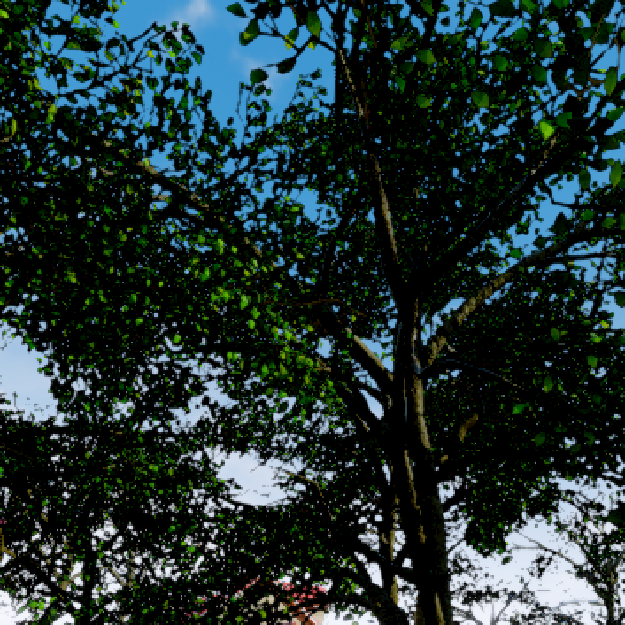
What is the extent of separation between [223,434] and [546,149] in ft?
61.5

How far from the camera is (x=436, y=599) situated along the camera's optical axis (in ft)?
29.8

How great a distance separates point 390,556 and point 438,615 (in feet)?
37.1

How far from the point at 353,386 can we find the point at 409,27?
732cm

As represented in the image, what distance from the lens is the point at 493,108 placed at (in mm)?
8575

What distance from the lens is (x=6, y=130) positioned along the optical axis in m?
7.84

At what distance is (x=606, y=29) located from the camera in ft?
12.5

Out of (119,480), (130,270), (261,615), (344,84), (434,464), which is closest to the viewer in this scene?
(344,84)

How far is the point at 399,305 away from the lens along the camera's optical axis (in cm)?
642

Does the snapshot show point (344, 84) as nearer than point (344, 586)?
Yes

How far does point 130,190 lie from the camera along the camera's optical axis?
330 inches

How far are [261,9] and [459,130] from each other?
628cm

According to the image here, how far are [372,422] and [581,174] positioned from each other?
8.24 m

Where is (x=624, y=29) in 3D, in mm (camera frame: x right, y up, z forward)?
(1559, 1367, 3085)

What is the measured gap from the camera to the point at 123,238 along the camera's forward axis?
8.86m

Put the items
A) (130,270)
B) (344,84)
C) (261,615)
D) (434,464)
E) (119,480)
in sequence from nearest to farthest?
1. (344,84)
2. (130,270)
3. (261,615)
4. (434,464)
5. (119,480)

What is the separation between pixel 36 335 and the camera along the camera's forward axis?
55.4 ft

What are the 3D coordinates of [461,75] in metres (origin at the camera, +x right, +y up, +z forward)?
(2.19, 3.35, 8.99)

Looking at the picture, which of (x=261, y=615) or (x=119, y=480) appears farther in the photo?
(x=119, y=480)

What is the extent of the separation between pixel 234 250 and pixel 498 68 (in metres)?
3.81

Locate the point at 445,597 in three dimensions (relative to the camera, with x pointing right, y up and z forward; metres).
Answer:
(2.43, -5.23, 9.57)

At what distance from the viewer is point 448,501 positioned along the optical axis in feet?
60.5
